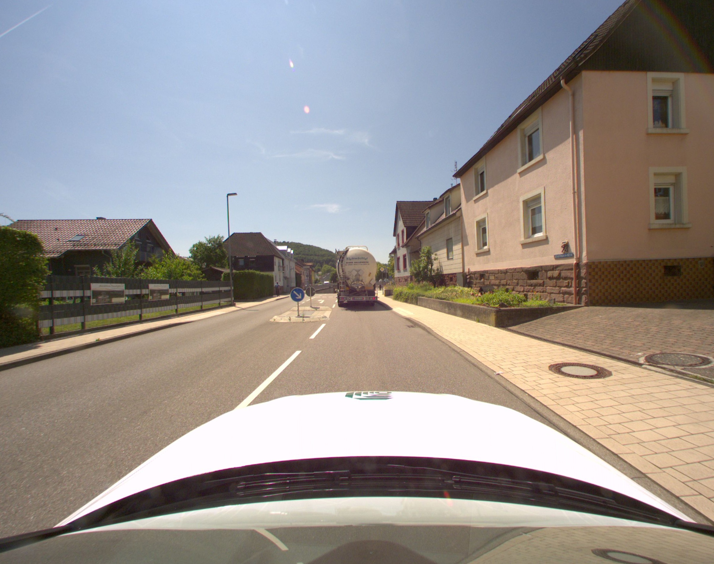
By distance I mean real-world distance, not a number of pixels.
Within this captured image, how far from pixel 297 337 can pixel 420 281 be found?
1620 cm

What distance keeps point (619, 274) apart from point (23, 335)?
53.9 feet

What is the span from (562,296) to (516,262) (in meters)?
2.86

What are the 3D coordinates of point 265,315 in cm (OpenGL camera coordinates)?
(-449, -166, -1420)

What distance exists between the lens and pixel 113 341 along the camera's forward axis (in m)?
8.00

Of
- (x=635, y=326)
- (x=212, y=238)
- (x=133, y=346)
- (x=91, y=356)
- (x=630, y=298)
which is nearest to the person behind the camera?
(x=635, y=326)

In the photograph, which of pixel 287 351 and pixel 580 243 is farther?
pixel 580 243

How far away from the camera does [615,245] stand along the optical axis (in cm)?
843

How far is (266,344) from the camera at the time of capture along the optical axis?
24.1 feet

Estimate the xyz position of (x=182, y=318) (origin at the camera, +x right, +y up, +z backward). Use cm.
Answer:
(-794, -165, -1316)

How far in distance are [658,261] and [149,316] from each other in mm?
18814

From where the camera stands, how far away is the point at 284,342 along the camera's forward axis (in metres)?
7.41

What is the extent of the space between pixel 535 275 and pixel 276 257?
4760 centimetres

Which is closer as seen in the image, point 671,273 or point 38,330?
point 38,330

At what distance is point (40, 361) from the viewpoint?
6033mm

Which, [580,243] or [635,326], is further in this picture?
[580,243]

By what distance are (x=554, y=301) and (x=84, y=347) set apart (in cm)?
1373

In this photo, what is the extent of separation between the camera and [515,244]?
11.8 m

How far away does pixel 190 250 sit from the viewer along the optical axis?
37.1 meters

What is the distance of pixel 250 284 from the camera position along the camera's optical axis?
26.5m

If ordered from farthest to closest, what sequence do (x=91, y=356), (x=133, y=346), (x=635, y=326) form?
1. (x=133, y=346)
2. (x=91, y=356)
3. (x=635, y=326)

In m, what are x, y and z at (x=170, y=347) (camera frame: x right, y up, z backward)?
(-4.70, -1.62, -7.30)

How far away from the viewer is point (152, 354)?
6.43 metres
